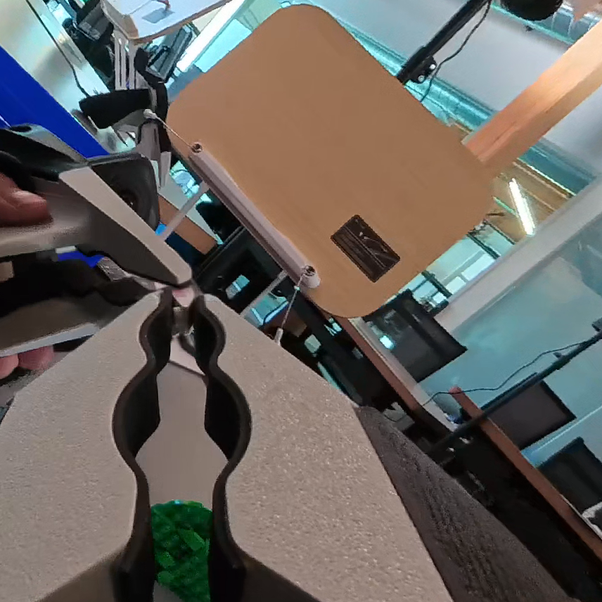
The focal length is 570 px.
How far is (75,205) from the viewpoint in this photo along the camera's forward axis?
173 millimetres

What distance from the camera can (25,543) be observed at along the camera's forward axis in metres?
0.064

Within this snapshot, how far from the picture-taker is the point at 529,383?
1.675m

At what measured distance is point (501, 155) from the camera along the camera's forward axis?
316.3cm

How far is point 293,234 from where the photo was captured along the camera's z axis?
0.654 m

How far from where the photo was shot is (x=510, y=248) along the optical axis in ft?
14.132

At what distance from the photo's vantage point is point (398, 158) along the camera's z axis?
2.238 ft

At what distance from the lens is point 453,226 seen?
0.672 meters

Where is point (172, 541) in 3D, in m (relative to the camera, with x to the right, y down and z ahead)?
(-0.074, 0.135, 0.298)

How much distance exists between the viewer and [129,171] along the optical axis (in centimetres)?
28.9
